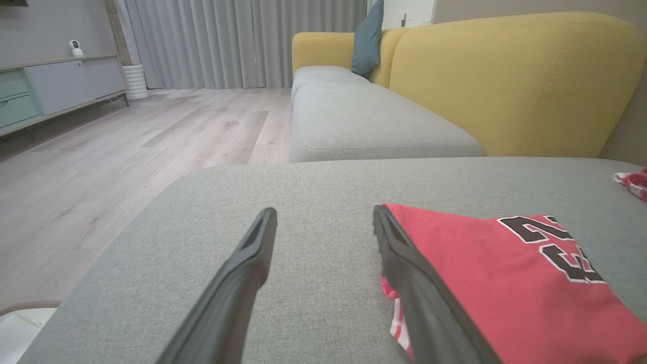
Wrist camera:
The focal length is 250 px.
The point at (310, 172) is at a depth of 455 millimetres.
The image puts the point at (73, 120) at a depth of 2078 millimetres.
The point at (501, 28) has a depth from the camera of 722 millimetres.
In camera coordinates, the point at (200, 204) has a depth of 366 millimetres.
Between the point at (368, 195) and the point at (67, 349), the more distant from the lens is the point at (368, 195).
